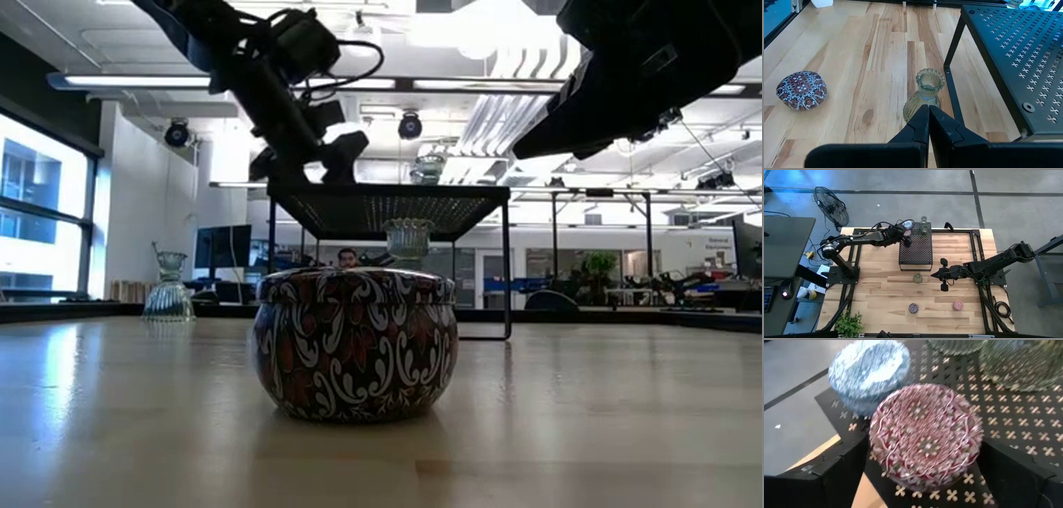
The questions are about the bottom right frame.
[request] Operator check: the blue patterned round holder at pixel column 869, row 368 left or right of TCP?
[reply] Pretty sure it's left.
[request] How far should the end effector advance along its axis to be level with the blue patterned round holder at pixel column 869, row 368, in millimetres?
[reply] The blue patterned round holder at pixel column 869, row 368: 18 millimetres.
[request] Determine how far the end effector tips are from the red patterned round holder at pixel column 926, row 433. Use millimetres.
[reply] Estimated at 23 millimetres.
